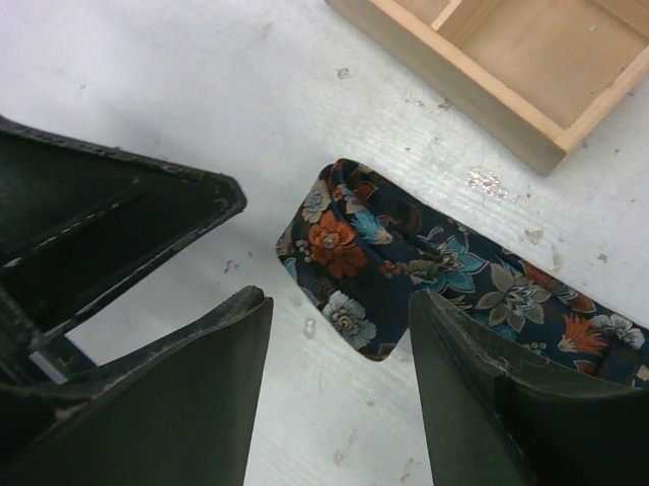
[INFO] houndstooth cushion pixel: No houndstooth cushion in view
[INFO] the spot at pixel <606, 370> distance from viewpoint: 18.5 centimetres
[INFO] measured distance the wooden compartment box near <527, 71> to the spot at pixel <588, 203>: 7.3 centimetres
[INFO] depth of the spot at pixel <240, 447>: 11.7 centimetres
